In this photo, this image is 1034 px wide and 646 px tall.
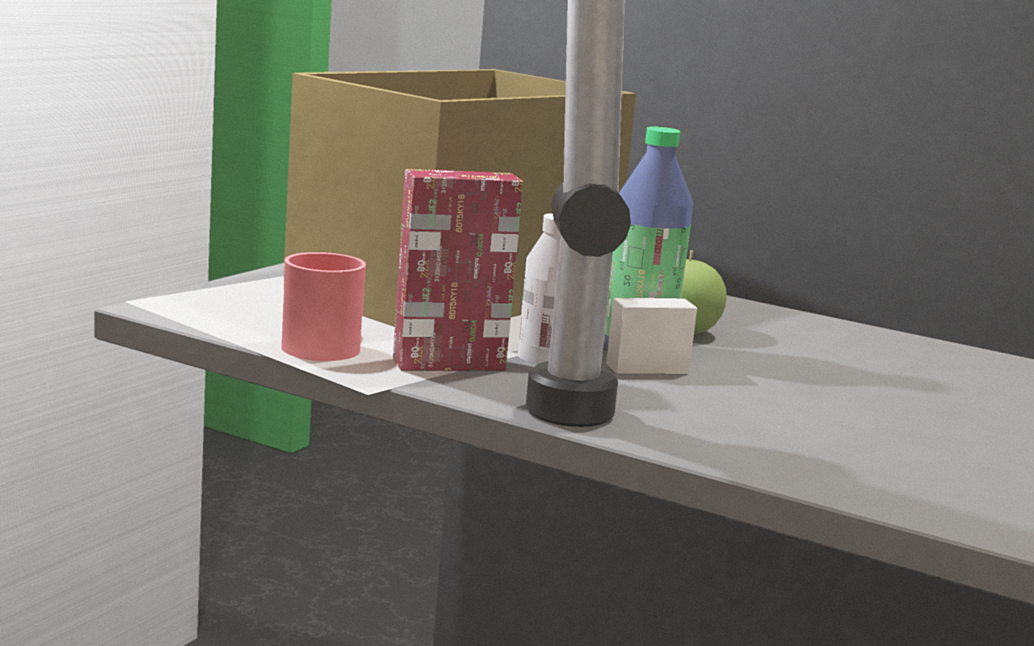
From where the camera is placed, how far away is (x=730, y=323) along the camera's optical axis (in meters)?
1.47

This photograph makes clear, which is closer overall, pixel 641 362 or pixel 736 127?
pixel 641 362

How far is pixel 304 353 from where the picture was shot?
1.22 meters

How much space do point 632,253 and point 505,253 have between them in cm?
14.1

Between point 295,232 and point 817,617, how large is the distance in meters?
0.83

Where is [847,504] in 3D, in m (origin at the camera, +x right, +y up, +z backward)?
(0.236, -0.129, -1.008)

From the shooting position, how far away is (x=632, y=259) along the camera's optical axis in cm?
129.3

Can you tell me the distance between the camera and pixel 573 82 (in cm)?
106.3

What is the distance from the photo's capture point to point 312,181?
1391 millimetres

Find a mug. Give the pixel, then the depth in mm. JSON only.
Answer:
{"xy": [322, 306], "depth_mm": 1210}

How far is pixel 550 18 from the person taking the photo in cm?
179.3

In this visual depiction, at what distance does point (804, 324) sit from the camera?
149.7 cm

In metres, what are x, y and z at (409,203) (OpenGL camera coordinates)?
(-0.090, 0.100, -1.184)

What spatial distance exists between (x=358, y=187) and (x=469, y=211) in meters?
0.20

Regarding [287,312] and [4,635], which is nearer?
[287,312]

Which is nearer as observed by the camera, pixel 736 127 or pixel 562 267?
pixel 562 267

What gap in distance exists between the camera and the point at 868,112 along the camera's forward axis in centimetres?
161.9

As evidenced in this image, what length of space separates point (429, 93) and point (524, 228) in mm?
226
